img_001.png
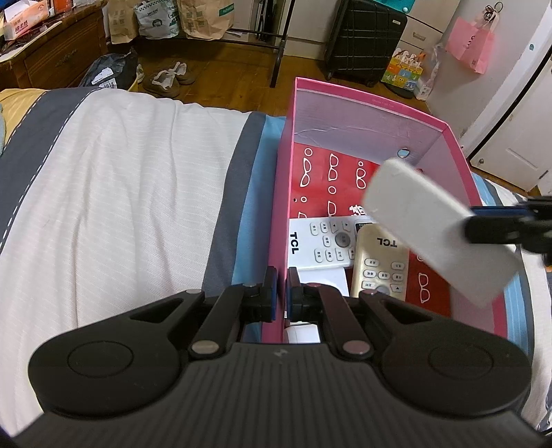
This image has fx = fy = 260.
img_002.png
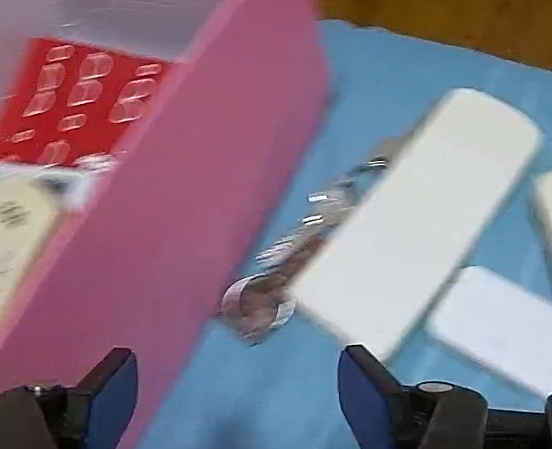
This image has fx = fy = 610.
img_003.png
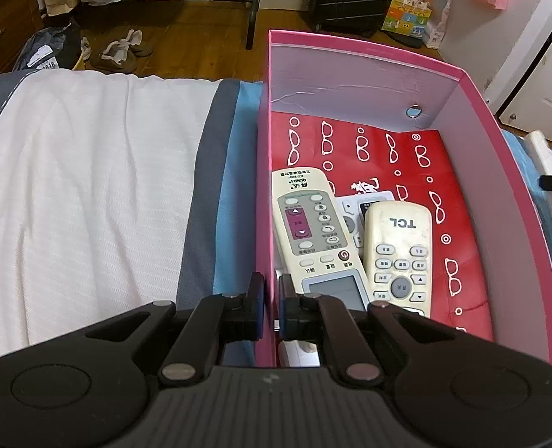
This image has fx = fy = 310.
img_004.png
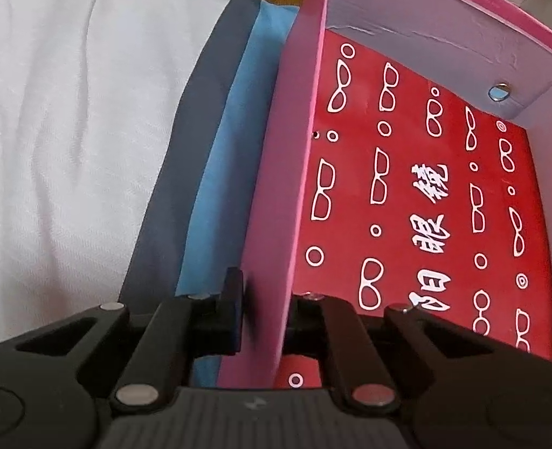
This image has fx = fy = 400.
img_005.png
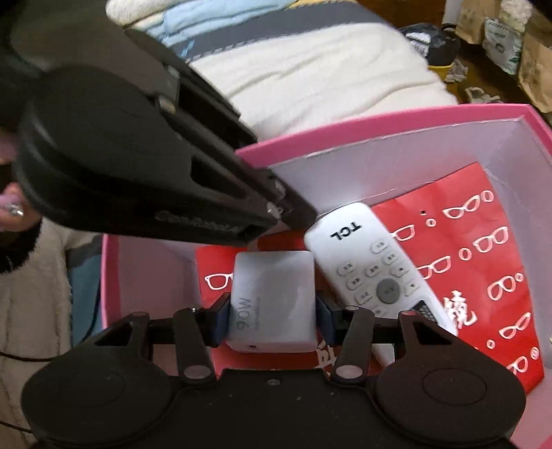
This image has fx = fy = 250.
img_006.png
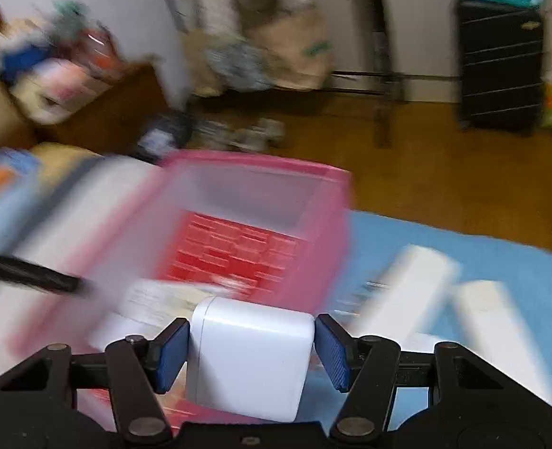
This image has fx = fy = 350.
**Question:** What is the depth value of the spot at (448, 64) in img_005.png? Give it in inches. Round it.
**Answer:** Roughly 21 inches.

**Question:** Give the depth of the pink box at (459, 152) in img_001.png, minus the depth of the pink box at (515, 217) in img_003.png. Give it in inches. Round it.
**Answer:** 2 inches.

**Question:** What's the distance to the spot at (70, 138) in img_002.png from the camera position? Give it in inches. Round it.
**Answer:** Roughly 14 inches.

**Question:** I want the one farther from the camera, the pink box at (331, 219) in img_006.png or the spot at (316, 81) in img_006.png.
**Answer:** The spot at (316, 81) in img_006.png.

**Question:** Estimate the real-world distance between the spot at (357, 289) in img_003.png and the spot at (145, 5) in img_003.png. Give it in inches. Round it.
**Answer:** Roughly 65 inches.

